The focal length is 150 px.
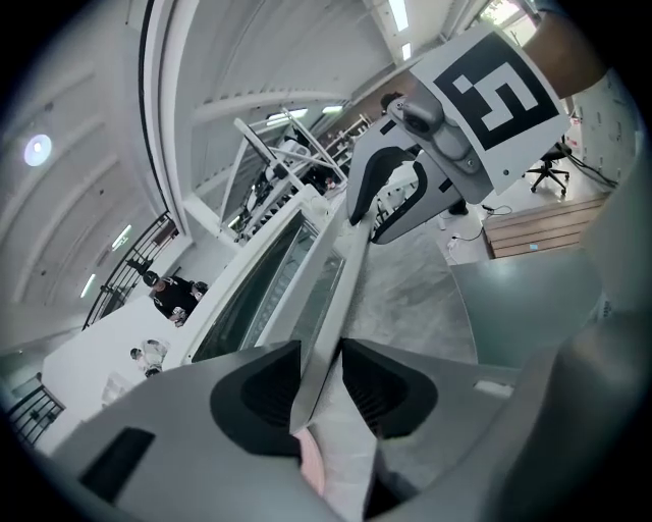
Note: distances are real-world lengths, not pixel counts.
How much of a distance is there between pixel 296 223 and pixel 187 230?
4.271 meters

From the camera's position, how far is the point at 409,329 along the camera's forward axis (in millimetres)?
238

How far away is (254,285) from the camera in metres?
0.233

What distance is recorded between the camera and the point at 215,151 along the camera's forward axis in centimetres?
191.0

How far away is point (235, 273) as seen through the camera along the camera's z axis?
20.1 cm

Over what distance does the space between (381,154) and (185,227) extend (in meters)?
4.366

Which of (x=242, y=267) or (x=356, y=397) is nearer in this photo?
(x=356, y=397)

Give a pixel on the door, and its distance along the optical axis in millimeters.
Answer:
(268,296), 254 millimeters

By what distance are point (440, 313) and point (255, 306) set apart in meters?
0.306

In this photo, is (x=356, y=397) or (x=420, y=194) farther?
(x=420, y=194)

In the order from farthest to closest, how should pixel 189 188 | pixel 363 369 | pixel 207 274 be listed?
pixel 207 274 → pixel 189 188 → pixel 363 369

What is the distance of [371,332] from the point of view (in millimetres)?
286

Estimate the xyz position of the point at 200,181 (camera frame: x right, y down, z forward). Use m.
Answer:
(-2.352, -1.529, 2.254)

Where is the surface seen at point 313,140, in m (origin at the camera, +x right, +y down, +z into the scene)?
(-0.102, -1.130, 1.201)

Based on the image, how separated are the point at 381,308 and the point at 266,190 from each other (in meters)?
1.369

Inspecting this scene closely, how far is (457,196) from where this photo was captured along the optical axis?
9.4 cm

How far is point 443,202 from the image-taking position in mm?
105

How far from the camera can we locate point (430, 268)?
0.284m
